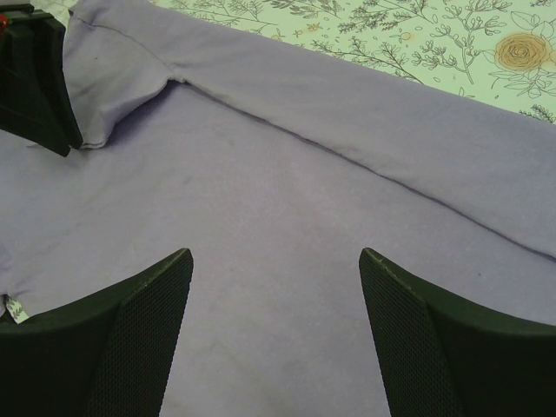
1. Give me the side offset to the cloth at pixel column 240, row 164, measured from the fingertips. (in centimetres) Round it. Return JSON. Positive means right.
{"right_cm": -4}
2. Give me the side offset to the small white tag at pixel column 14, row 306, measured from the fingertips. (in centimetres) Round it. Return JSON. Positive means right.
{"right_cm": -27}
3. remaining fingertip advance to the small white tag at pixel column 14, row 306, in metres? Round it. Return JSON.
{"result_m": 0.07}
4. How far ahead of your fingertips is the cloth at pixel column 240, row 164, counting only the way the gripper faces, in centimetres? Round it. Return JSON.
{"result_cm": 16}
